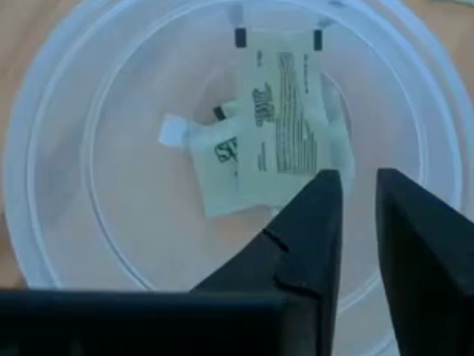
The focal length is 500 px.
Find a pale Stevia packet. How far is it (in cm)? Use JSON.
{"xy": [283, 137], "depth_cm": 18.1}
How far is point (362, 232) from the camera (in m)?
0.20
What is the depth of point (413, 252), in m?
0.08
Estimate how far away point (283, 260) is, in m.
0.07
